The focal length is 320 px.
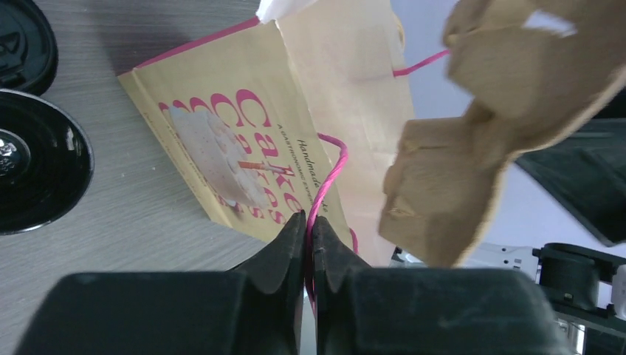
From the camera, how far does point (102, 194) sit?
1.121 ft

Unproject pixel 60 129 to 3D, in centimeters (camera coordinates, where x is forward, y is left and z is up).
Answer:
(22.5, 18.0, 3.6)

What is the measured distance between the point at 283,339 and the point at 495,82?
12.4 centimetres

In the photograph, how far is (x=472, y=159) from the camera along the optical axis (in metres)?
0.152

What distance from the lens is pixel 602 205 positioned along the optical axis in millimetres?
156

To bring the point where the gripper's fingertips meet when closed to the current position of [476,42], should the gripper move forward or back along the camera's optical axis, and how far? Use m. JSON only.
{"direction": "back", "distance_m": 0.024}

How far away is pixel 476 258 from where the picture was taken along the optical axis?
1.559ft

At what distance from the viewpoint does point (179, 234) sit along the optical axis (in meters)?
0.411

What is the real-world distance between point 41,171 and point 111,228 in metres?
0.110

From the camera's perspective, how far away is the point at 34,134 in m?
0.256

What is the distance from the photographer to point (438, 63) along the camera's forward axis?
0.726m

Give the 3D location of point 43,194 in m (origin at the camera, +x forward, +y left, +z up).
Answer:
(0.238, 0.203, -0.011)

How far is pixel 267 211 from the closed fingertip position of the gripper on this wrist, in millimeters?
166

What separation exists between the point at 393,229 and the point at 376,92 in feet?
0.438

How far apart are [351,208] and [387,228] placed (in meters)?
0.134

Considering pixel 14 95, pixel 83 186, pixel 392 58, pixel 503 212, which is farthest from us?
pixel 503 212

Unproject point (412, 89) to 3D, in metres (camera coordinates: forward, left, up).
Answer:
(0.783, -0.245, 0.222)

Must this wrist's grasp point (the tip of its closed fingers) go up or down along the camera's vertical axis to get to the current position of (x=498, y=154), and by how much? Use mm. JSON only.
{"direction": "up", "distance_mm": 29}

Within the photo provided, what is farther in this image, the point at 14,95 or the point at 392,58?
the point at 392,58

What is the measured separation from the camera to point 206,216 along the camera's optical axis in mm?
438

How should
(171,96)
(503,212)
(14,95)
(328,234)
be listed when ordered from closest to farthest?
(328,234) < (14,95) < (171,96) < (503,212)

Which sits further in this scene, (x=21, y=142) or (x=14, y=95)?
(x=21, y=142)

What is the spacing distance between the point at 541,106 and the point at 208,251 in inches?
16.48

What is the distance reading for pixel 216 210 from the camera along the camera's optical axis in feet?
1.321

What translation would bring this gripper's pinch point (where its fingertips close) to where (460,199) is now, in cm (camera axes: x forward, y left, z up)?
(1.2, -7.7, 0.8)

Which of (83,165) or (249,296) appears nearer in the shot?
(249,296)

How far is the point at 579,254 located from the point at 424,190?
1.275 feet
